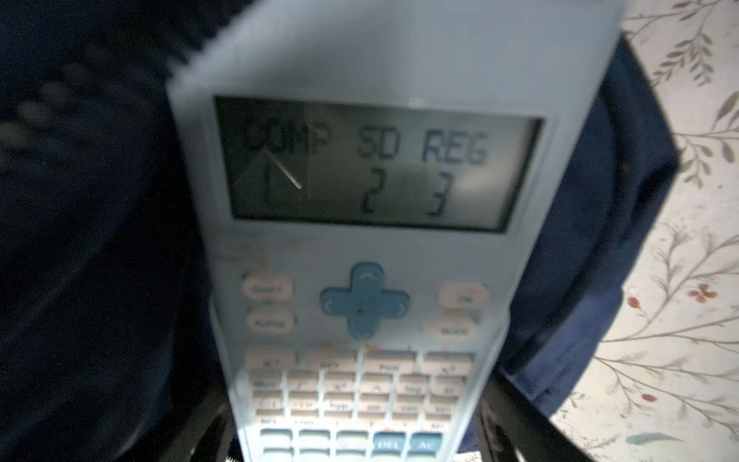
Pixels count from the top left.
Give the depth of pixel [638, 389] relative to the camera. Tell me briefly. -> The distance from the camera to pixel [638, 389] is 186 mm.
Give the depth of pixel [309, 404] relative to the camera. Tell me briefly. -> The distance from the camera to pixel [309, 404] is 80 mm.
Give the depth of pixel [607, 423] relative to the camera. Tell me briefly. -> The distance from the camera to pixel [607, 423] is 199 mm.
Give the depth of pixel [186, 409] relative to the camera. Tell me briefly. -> The distance from the camera to pixel [186, 409] is 65 mm.
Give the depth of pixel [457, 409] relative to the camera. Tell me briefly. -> The distance from the camera to pixel [457, 409] is 81 mm.
